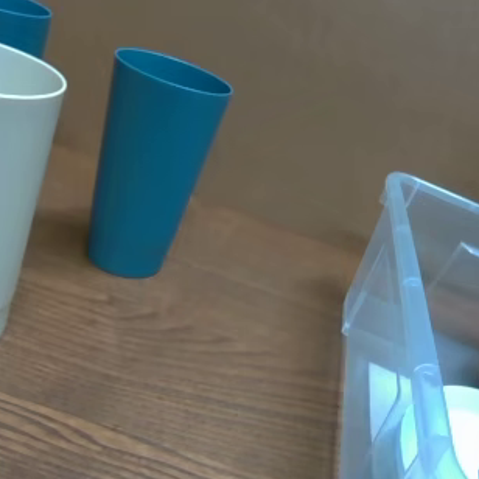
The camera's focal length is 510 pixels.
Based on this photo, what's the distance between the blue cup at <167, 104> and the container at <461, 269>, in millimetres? 325 mm
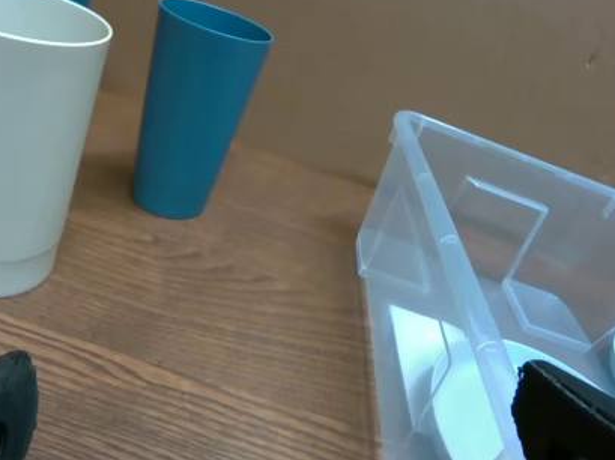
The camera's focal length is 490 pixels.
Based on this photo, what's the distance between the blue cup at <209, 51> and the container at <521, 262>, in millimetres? 386 mm
